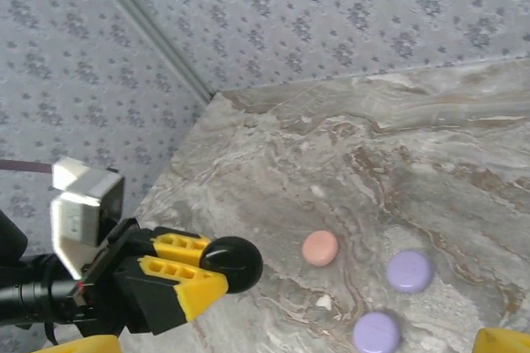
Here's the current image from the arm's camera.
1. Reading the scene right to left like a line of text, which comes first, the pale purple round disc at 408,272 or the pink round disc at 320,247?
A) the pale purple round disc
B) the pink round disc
A)
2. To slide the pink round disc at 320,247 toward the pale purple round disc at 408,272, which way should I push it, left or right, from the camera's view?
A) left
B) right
B)
